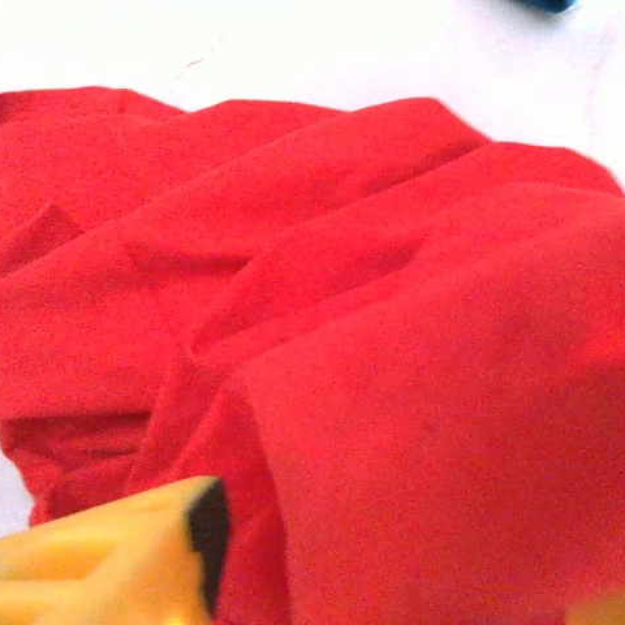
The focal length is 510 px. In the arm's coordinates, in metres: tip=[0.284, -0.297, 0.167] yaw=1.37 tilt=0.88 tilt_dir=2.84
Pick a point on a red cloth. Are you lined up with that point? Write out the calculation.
Red cloth: pixel (283, 280)
Spot straight below the gripper: (348, 527)
Offset right in the picture ~ -0.029 m
Offset up in the picture ~ 0.084 m
Picture right, in the arm's axes = (cos(yaw), sin(yaw)) = (cos(1.37), sin(1.37)) = (0.199, 0.980)
Picture up, in the arm's axes = (-sin(yaw), cos(yaw)) = (-0.980, 0.199)
Move = offset right * picture right + offset up * picture up = -0.029 * (0.199, 0.980) + 0.084 * (-0.980, 0.199) = (-0.088, -0.012) m
Goal = tip + move = (0.284, -0.297) + (-0.088, -0.012) = (0.196, -0.309) m
Distance to move = sqrt((-0.088)**2 + (-0.012)**2) = 0.089 m
Lined up (within 0.02 m)? 0.089 >= 0.02, so no
